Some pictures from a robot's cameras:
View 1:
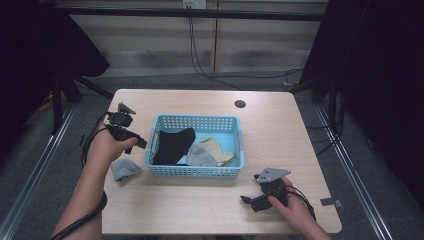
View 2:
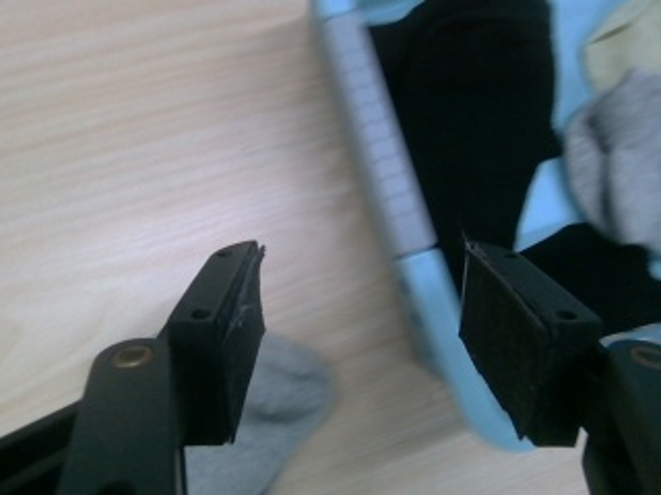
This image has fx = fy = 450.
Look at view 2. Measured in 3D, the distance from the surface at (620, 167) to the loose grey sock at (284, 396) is 190mm.
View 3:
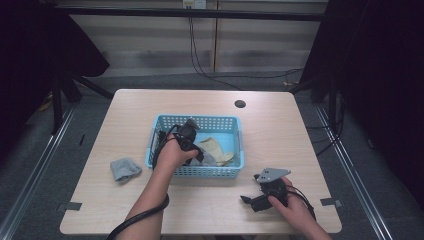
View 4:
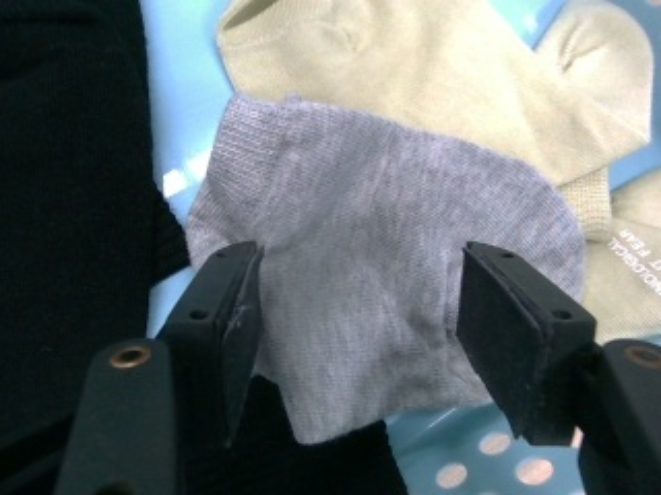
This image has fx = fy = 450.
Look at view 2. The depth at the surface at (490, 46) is 217mm.
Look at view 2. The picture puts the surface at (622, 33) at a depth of 241mm.
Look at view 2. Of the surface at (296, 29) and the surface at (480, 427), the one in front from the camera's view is the surface at (480, 427).
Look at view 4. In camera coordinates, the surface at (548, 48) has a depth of 145mm.
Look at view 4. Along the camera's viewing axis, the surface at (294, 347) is 107mm out.
